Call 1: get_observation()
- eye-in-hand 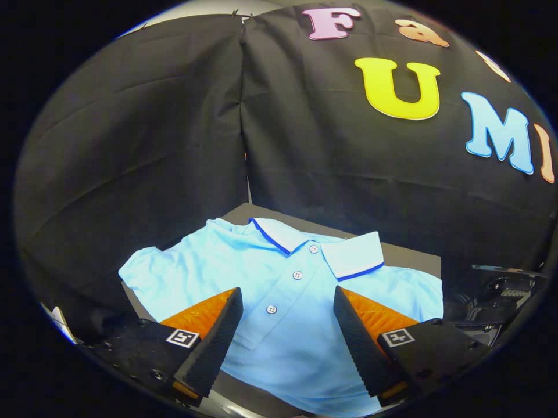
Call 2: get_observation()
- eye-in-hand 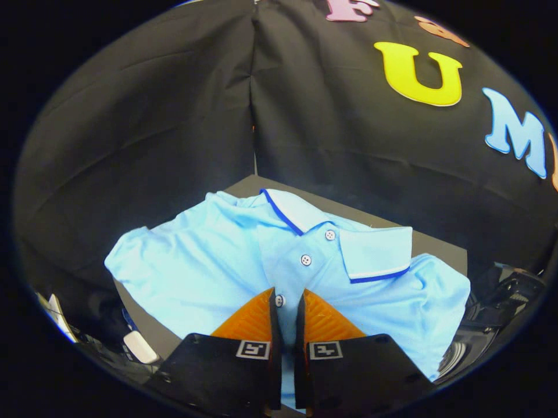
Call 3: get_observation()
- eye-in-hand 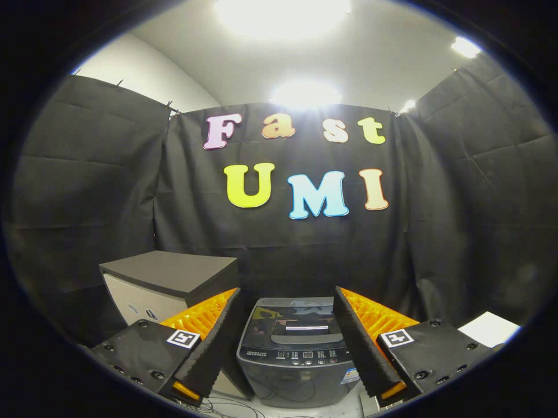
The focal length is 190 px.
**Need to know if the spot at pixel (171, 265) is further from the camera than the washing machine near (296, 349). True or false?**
True

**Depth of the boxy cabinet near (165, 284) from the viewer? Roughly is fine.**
It's roughly 33 centimeters from the lens.

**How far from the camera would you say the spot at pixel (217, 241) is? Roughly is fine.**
It's about 110 centimeters away.

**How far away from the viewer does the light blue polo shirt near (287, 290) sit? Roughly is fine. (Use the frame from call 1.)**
Somewhere near 16 centimeters.

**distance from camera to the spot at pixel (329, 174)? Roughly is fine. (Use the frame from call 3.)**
111 centimeters, roughly.

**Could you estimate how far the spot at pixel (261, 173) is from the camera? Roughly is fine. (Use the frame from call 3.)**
That's 116 centimeters.

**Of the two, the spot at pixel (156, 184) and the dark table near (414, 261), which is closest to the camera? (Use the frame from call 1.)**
The dark table near (414, 261), I think.

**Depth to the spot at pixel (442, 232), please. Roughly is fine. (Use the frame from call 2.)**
The depth is 56 centimeters.

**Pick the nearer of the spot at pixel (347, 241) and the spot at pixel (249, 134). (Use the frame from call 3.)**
Pretty sure it's the spot at pixel (347, 241).

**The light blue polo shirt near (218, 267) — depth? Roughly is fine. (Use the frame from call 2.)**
17 centimeters, roughly.

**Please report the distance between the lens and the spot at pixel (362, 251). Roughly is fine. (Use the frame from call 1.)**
Roughly 19 centimeters from the viewpoint.

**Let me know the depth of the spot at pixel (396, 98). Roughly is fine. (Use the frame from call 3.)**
I'd estimate 191 centimeters.

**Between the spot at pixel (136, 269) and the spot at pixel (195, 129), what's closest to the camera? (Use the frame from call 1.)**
The spot at pixel (136, 269) is closer to the camera.

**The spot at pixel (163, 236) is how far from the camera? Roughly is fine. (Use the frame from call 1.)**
60 centimeters, roughly.

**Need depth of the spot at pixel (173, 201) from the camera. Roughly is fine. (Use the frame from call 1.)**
I'd say 60 centimeters.

